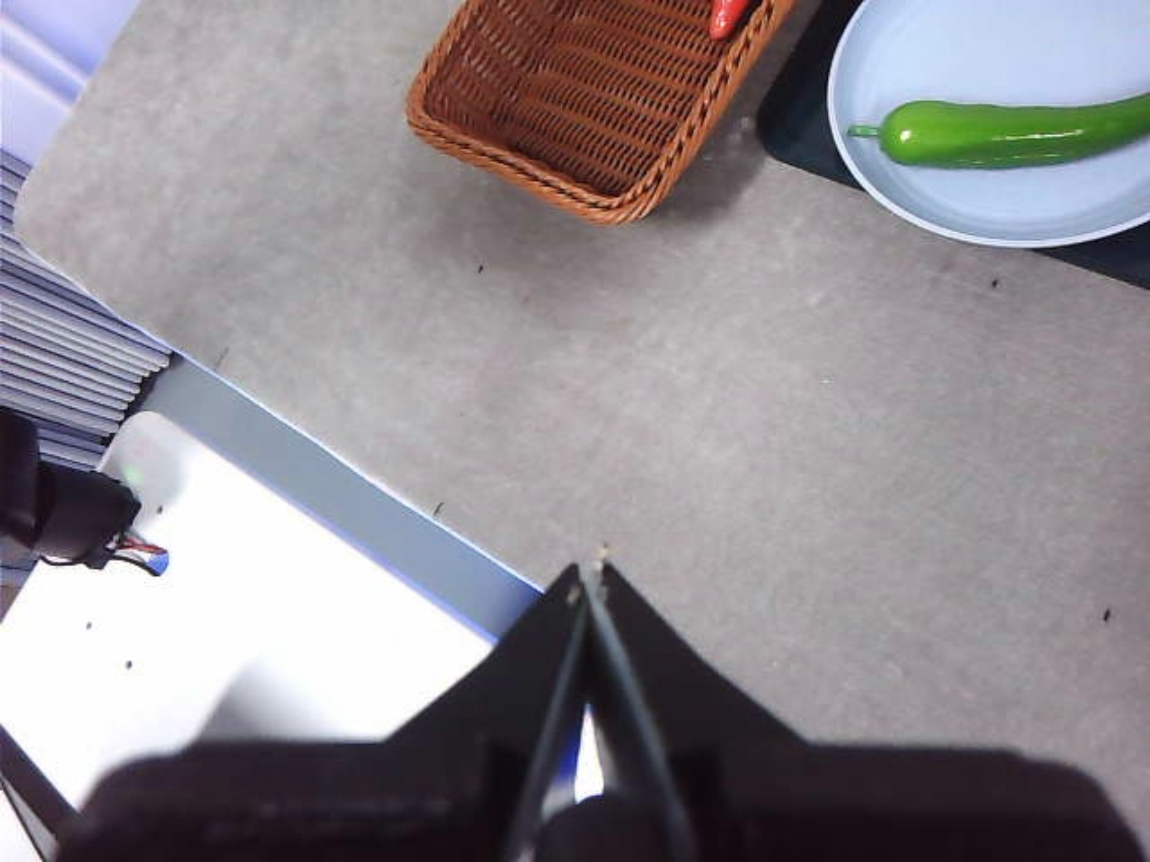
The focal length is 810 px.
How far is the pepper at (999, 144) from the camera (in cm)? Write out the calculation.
Physical size ≈ 2.9 cm
Edges: (998, 106), (1000, 167)
Size in pixels = sqrt((1000 - 998)^2 + (167 - 106)^2) = 61 px
Distance = focal length * physical size / size in pixels = 810 * 2.9 / 61 = 38.5 cm
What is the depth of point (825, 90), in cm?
46.6
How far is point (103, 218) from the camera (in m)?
0.683
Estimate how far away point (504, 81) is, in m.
0.538
